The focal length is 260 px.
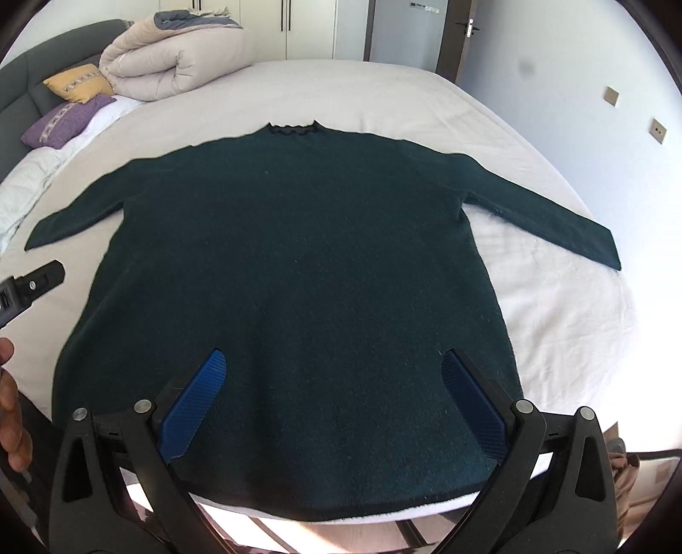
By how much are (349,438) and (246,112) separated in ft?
2.82

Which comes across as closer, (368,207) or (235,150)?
(368,207)

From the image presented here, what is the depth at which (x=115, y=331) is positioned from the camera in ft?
0.79

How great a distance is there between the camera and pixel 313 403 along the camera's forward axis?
223 millimetres

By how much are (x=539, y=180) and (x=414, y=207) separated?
0.46m

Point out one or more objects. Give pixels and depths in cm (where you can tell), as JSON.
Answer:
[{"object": "rolled beige duvet", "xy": [179, 55]}, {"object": "bed sheet", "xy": [554, 319], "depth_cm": 28.9}, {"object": "dark green long-sleeved sweater", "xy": [298, 255], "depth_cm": 32.4}, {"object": "yellow pillow", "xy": [79, 83]}, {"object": "purple pillow", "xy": [64, 119]}]

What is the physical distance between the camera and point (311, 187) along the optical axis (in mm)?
403

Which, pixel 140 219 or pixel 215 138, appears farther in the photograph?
pixel 215 138

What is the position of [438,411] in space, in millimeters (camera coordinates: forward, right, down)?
(220, 97, 128)

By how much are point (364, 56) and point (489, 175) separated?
2.88m

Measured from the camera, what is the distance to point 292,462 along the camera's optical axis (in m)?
0.19

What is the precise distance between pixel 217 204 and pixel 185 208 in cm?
5.9

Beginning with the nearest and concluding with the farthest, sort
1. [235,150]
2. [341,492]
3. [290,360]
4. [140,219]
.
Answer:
[341,492], [290,360], [140,219], [235,150]

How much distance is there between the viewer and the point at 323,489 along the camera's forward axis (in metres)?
0.18

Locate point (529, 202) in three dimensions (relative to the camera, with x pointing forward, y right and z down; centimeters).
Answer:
(42.9, 39.7, -15.9)

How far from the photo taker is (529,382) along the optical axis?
0.24 meters

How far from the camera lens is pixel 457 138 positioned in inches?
22.96

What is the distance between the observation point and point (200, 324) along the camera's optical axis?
0.868 feet
